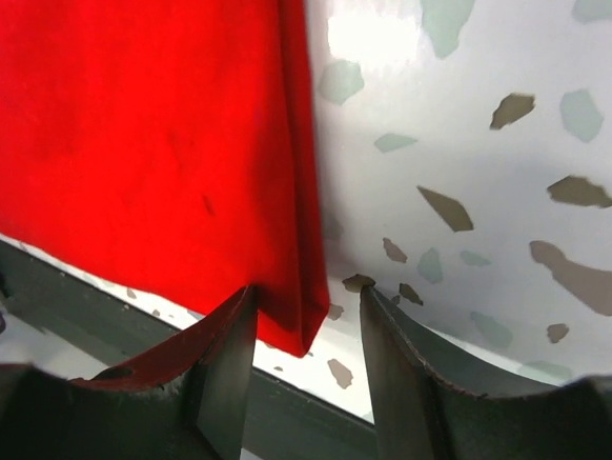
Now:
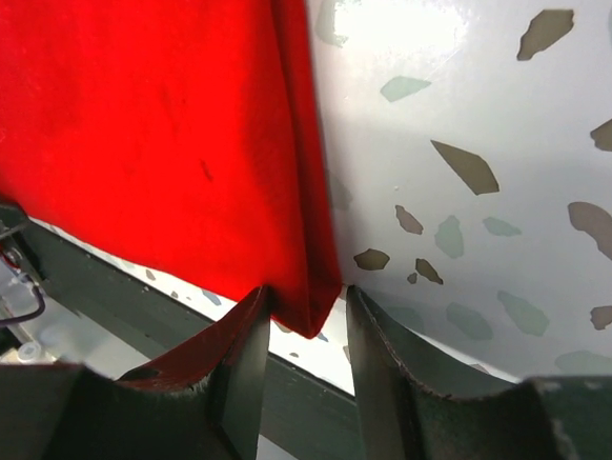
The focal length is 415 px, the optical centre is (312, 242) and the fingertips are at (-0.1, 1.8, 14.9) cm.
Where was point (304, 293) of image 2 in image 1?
[297, 307]
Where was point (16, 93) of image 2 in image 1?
[8, 121]
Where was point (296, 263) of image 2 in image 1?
[289, 281]
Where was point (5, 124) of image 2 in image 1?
out of view
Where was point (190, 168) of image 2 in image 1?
[193, 202]
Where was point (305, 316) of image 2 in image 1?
[297, 328]
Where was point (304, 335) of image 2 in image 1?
[293, 347]
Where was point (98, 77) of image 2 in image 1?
[103, 115]
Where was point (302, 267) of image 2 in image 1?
[295, 285]
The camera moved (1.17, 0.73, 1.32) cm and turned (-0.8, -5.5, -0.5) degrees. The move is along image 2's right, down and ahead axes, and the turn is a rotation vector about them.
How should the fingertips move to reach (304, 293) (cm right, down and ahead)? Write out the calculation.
Same point in image 1: (297, 307)
Lens distortion: small
Without the rotation = (297, 307) rotated by (0.8, 5.5, 0.5) degrees = (336, 301)
Disparity in x = 336 - 304 = 32 px
Pixels from centre = 336 - 312 = 24 px
Depth = (focal length * move right - pixels from centre * move ahead) / disparity = (415 * 1.17 - 24 * 1.32) / 32 = (485.55 - 31.68) / 32 = 453.87 / 32 = 14.2 cm
Right of the camera = (x - centre x) * depth / focal length = (304 - 312) * 14.2 / 415 = -0.3 cm
Down from the camera = (y - centre y) * depth / focal length = (293 - 242) * 14.2 / 415 = 1.7 cm
From the fingertips = (right, down, depth) - fingertips = (-0.3, 1.7, 14.2) - (-0.1, 1.8, 14.9) = (-0.2, -0.1, -0.7) cm
Would the fingertips close on that exact spot? yes
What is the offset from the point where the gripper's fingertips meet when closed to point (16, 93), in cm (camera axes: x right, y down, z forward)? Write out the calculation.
Same point in image 1: (8, 121)
Lens distortion: small
Without the rotation = (8, 121) rotated by (0.8, 5.5, 0.5) degrees = (65, 120)
Disparity in x = 65 - 16 = 49 px
Pixels from centre = 65 - 312 = -247 px
Depth = (focal length * move right - pixels from centre * move ahead) / disparity = (415 * 1.17 - (-247) * 1.32) / 49 = (485.55 - (-326.04)) / 49 = 811.59 / 49 = 16.6 cm
Right of the camera ~ -12.0 cm
Down from the camera ~ -6.1 cm
From the fingertips = (right, down, depth) - fingertips = (-12.0, -6.1, 16.6) - (-0.1, 1.8, 14.9) = (-11.9, -7.9, 1.7) cm
Would the fingertips close on that exact spot? no
